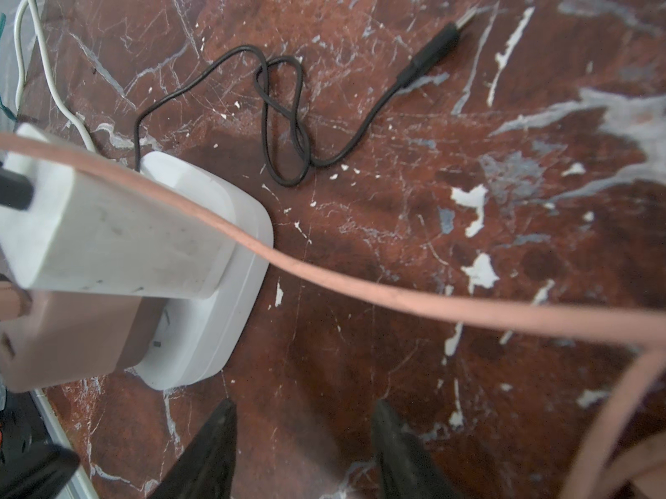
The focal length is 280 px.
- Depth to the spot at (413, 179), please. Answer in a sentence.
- The range from the camera to the spot at (413, 179) is 4.5 in.
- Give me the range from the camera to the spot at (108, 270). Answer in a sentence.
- In camera coordinates, the spot at (108, 270) has a depth of 2.8 in.
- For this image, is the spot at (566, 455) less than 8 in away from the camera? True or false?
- True
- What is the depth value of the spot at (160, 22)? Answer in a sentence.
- Measured from the camera, the spot at (160, 22) is 8.2 in away.
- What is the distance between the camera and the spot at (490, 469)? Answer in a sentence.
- The spot at (490, 469) is at a depth of 3.7 in.
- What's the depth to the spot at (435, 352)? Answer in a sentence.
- The depth of the spot at (435, 352) is 4.1 in.
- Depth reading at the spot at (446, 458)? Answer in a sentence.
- The depth of the spot at (446, 458) is 3.9 in.
